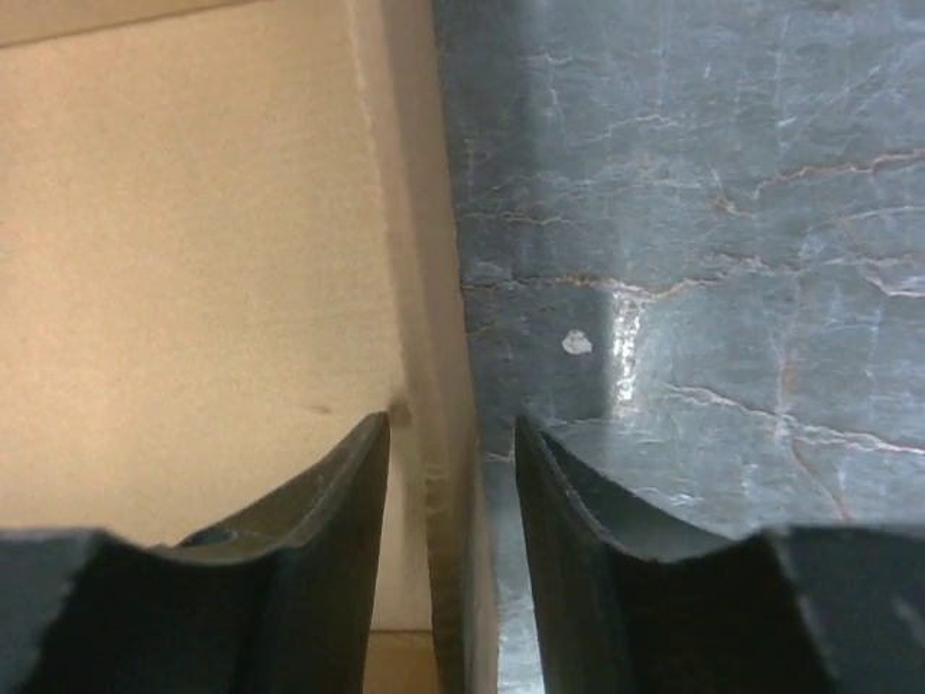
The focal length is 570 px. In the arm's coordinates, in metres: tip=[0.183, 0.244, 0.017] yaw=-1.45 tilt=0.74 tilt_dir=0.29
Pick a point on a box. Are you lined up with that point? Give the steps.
Box: at (229, 237)
Going straight down, the gripper lands at: (452, 427)
Offset right in the image: about -0.060 m
Offset up in the image: about 0.051 m
Image right, in the arm's axes = (cos(yaw), sin(yaw)) = (cos(-1.45), sin(-1.45)) = (0.121, -0.993)
Image up, in the arm's axes = (-sin(yaw), cos(yaw)) = (0.993, 0.121)
Move = offset right * image right + offset up * image up = -0.060 * (0.121, -0.993) + 0.051 * (0.993, 0.121) = (0.043, 0.066) m
Target = tip + move = (0.183, 0.244) + (0.043, 0.066) = (0.226, 0.310) m
Length of the move = sqrt(0.043^2 + 0.066^2) = 0.079 m
Lined up (within 0.02 m)? 0.079 >= 0.02, so no
